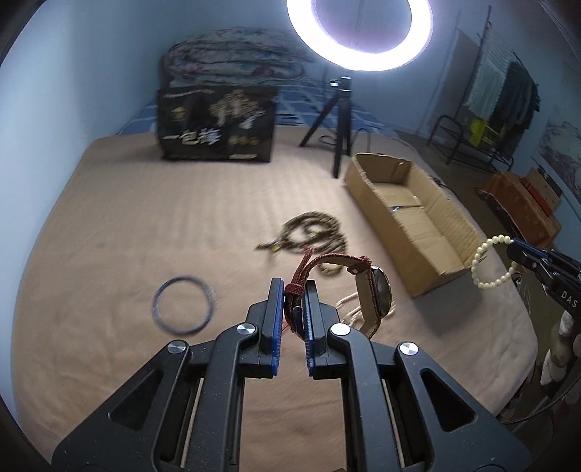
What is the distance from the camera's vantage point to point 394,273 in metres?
0.290

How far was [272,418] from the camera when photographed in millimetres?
155

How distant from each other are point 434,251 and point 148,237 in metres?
0.443

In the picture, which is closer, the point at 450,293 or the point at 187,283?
the point at 187,283

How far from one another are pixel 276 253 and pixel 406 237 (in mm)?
168

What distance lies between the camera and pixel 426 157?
152.0 centimetres

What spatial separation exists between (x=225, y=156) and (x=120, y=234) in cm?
24.2

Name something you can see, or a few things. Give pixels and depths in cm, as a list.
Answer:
- watch (374, 291): 10.9 cm
- blanket (145, 225): 27.7 cm

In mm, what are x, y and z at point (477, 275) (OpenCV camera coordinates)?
(240, 59, 210)

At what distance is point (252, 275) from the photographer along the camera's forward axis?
25.9 centimetres

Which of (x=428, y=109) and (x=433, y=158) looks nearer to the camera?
(x=433, y=158)

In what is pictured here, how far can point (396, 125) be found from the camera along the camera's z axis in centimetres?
180.5

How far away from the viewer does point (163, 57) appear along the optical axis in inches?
27.09

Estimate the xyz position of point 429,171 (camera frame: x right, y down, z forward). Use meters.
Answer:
(0.419, -0.174, 0.569)

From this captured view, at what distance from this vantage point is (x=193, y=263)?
0.836 ft

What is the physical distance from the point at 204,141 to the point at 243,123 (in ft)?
0.274

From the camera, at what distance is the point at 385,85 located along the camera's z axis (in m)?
1.486

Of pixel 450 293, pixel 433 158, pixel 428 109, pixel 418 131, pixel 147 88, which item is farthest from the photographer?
pixel 418 131
